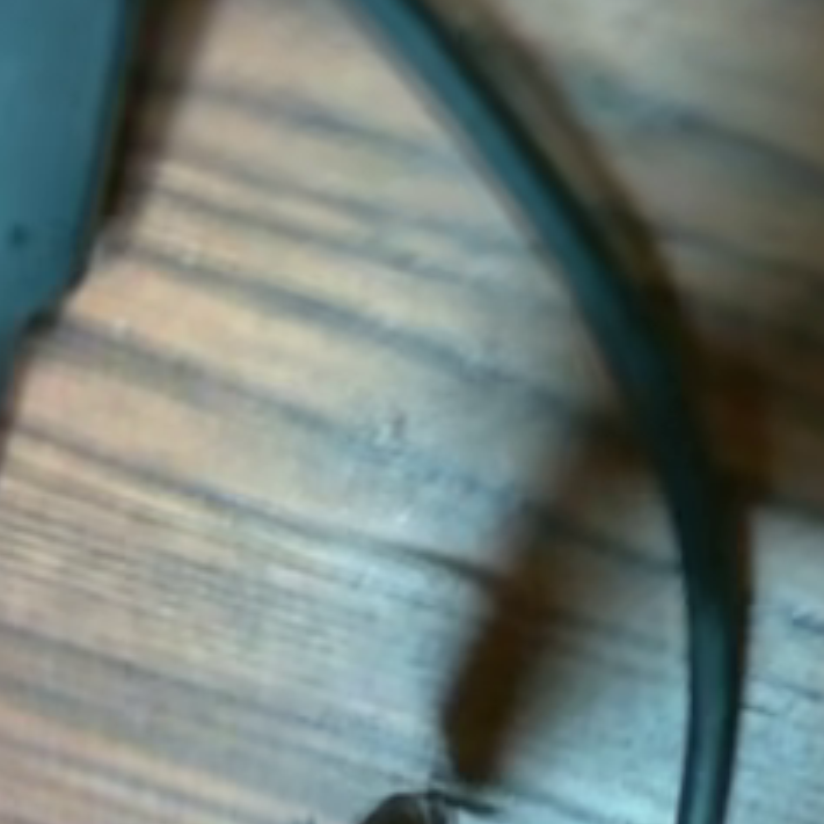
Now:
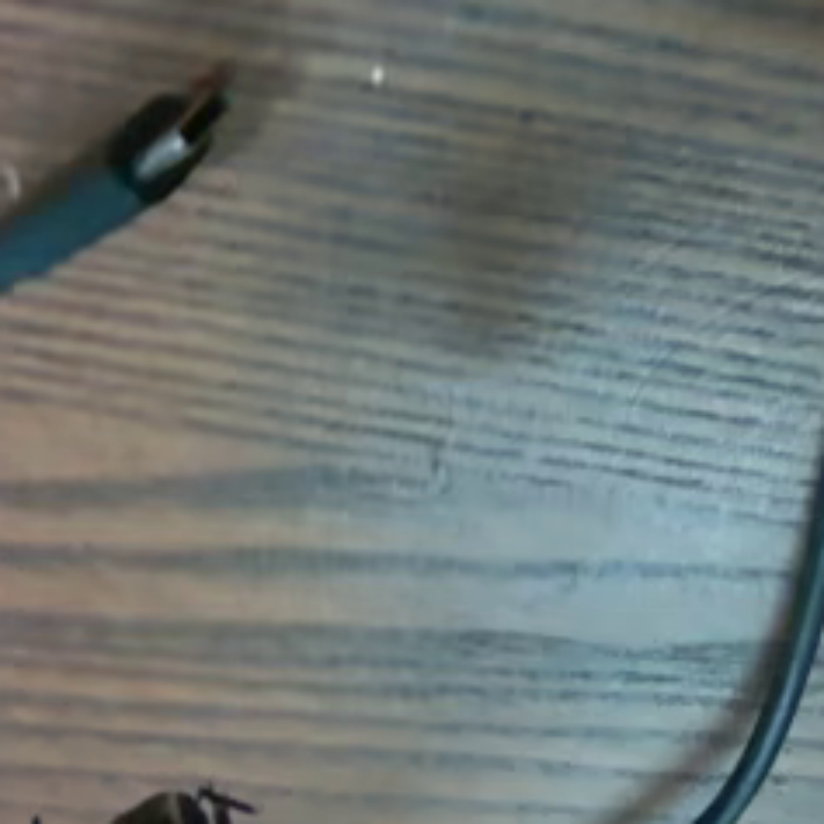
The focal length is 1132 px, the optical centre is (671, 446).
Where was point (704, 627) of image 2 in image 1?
out of view
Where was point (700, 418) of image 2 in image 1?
out of view
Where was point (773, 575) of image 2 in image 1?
out of view
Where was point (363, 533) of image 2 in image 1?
out of view
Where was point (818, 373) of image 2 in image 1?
out of view
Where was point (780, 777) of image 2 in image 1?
out of view
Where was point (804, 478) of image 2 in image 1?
out of view
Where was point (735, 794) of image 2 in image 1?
out of view
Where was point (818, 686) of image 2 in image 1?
out of view
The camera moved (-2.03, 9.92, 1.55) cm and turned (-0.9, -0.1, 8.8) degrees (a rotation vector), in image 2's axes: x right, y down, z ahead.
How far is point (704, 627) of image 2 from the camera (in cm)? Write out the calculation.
Same point in image 1: out of view, so can't triangulate
Depth: about 14.0 cm
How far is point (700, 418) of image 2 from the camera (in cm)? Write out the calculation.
Same point in image 1: out of view, so can't triangulate
Depth: about 12.4 cm
